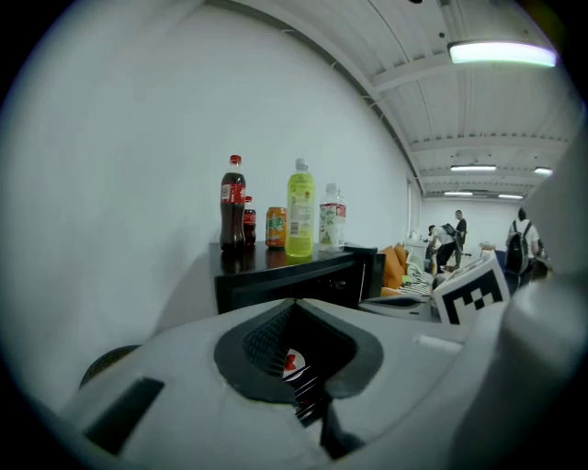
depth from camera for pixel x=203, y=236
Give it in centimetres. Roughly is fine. 48 cm
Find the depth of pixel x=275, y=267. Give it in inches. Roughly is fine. 9 in
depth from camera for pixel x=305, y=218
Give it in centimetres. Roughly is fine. 29 cm
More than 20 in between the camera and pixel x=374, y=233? yes
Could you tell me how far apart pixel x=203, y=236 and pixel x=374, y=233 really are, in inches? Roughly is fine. 62 in
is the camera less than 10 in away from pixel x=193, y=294 no
